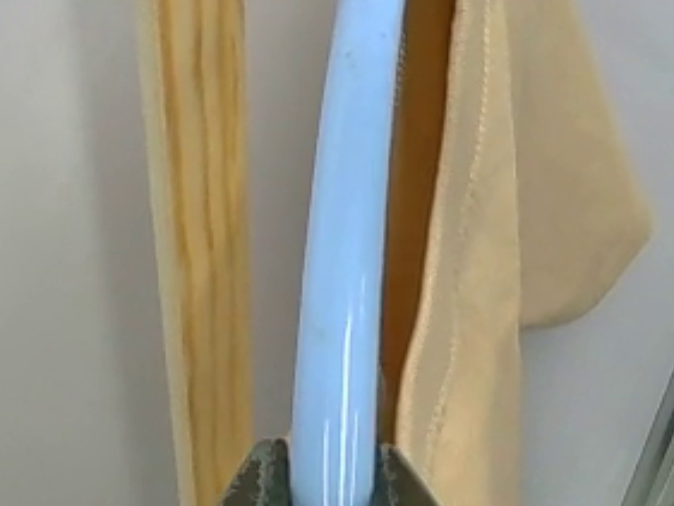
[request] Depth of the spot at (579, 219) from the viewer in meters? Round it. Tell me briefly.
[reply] 0.44 metres from the camera.
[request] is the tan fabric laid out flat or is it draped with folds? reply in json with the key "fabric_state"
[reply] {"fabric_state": "draped with folds"}
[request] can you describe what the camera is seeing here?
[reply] a shiny light blue bar or tube runs up the middle of the view, with dark gripper tips at the bottom edge on either side of it. to its right there's a piece of tan fabric with stitching along its edge, and to its left is a strip of light wood with visible grain. the background is plain and pale grey.
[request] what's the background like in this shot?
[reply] plain, pale grey surface
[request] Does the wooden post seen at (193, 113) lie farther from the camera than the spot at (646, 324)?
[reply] No.
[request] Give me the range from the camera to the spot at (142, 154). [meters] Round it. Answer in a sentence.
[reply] It's about 0.38 metres away.
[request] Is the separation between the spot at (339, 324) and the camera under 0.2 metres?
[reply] Yes.
